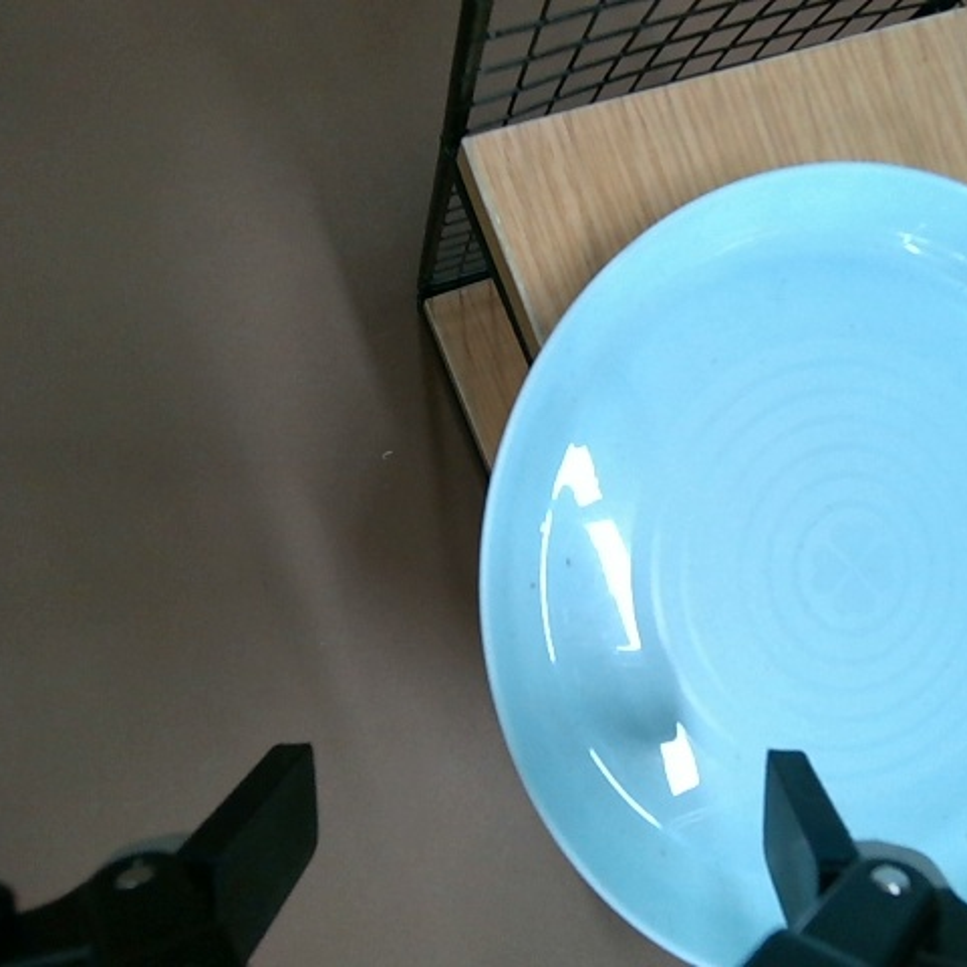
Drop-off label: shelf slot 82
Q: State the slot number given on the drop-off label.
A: Slot 82
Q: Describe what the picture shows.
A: A glossy light blue plate sits over a wooden shelf with a black wire mesh frame, with two black gripper fingers at the bottom of the view and a plain brown surface on the left.
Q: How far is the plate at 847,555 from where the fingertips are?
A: 8 cm.
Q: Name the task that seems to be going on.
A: Picking up or placing a plate
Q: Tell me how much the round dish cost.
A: I can't tell its price from the photo.
